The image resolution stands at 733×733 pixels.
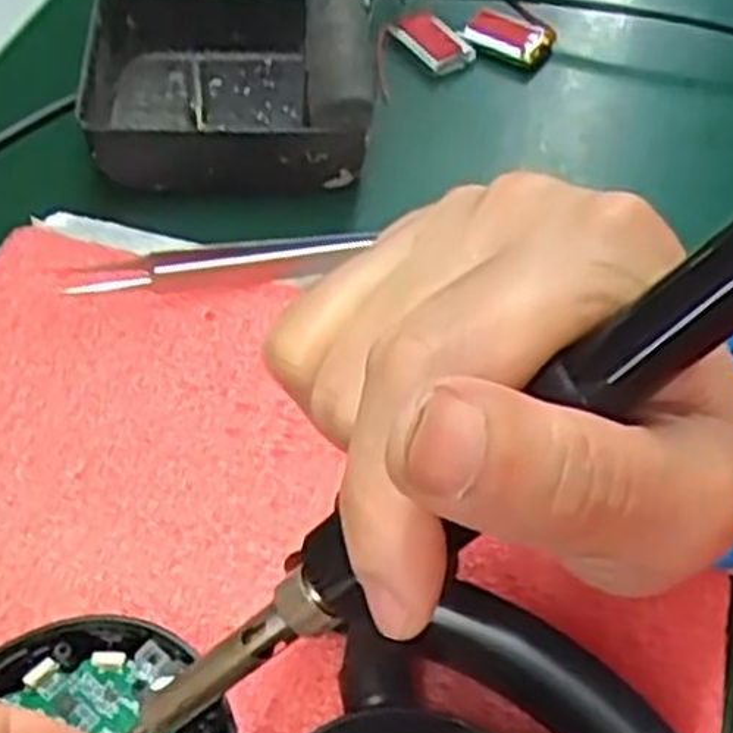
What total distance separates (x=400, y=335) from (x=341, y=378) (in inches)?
0.69

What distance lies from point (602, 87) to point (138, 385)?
0.737 ft

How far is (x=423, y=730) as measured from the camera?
0.20 meters

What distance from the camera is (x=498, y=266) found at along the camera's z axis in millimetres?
163

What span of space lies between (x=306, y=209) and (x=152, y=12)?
0.325 ft

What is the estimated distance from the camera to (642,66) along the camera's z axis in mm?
413

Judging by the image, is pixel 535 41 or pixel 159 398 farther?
pixel 535 41

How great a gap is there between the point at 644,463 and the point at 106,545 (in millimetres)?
155

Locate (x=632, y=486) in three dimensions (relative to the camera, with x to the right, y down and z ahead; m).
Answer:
(0.037, 0.017, 0.145)

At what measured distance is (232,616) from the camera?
0.807 feet

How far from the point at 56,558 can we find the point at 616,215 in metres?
0.16

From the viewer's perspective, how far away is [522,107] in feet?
1.25

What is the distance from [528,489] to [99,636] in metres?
0.12

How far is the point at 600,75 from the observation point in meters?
0.41

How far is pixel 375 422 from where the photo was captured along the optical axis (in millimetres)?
154

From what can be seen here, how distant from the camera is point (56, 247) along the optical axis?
32.1 centimetres

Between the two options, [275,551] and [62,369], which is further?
[62,369]

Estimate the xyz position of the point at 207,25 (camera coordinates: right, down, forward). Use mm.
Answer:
(-59, -125, 385)

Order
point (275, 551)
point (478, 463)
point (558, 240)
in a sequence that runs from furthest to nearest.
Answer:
point (275, 551) → point (558, 240) → point (478, 463)

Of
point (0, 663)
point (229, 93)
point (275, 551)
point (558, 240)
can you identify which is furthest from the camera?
point (229, 93)

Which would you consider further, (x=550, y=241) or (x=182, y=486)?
(x=182, y=486)

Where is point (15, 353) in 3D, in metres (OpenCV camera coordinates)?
(-0.101, -0.004, 0.294)

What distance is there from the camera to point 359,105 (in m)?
0.33
